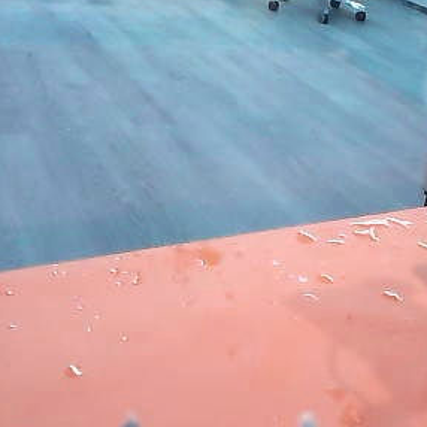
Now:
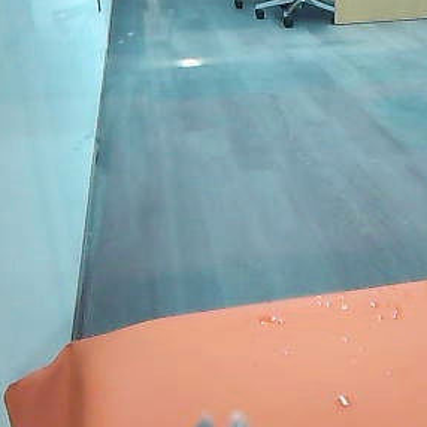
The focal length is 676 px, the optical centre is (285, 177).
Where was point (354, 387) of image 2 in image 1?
[87, 354]
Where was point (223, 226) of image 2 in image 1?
out of view
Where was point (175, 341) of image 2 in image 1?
out of view
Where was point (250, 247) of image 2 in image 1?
out of view
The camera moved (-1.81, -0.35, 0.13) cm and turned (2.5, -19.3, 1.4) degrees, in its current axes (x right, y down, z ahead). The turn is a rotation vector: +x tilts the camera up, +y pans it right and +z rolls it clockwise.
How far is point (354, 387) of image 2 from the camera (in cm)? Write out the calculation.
In image 1: (87, 354)
Lens distortion: small
Without the rotation = (87, 354) rotated by (-2.5, 19.3, -1.4) degrees = (324, 381)
Disparity in x = 324 - 354 = -30 px
Pixels from centre = 324 - 285 = 39 px
Depth = (focal length * move right - pixels from centre * move ahead) / disparity = (676 * (-1.81) - 39 * 0.13) / (-30) = (-1223.56 - 5.07) / (-30) = -1228.63 / (-30) = 41.0 cm
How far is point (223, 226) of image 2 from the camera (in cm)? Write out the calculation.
In image 1: out of view, so can't triangulate
Depth ≈ 187.3 cm
